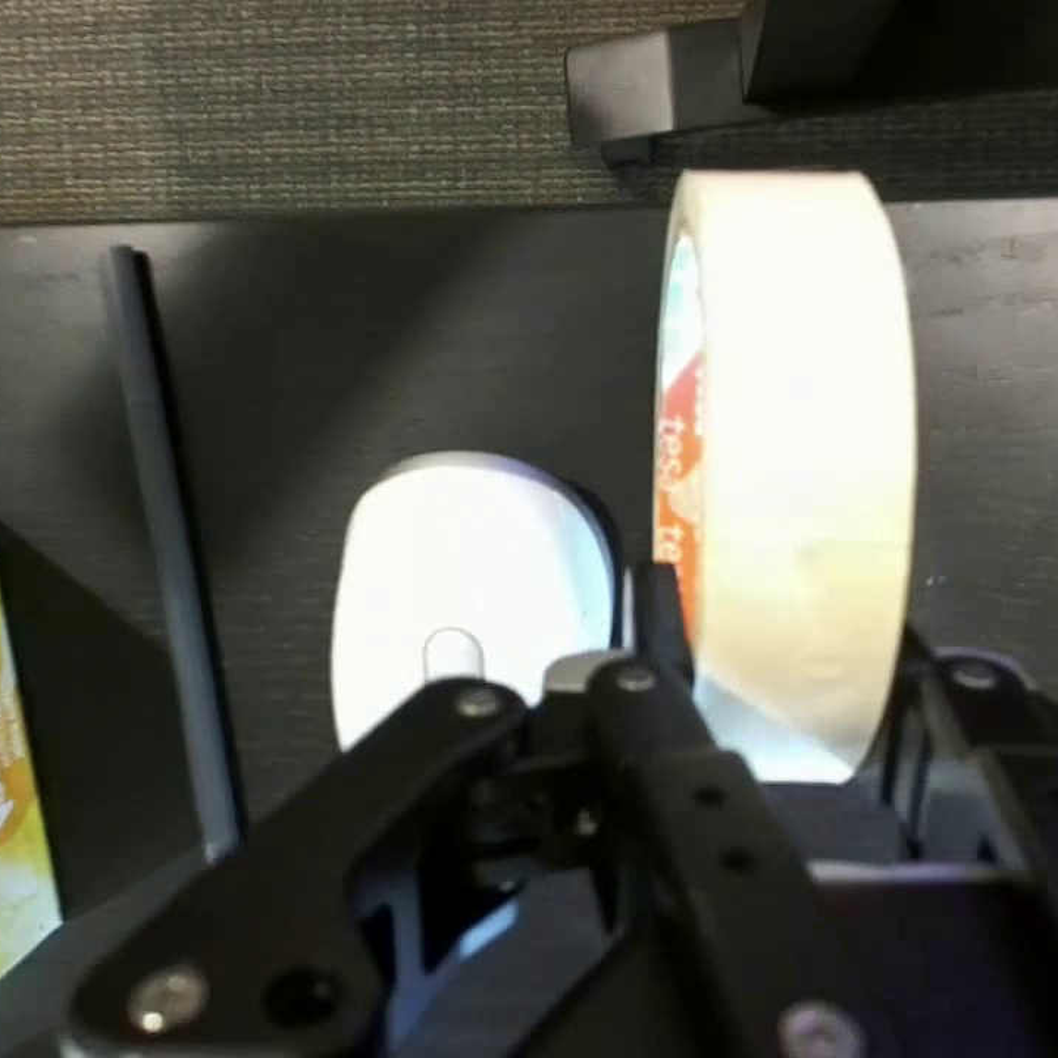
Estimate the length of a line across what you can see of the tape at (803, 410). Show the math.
Actual size ≈ 8.7 cm
Edges: (777, 780), (792, 172)
Size in the image = √((792 - 777)² + (780 - 172)²) = 608 px
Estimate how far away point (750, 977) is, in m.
0.07
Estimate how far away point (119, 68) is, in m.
0.96
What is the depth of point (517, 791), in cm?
11.7
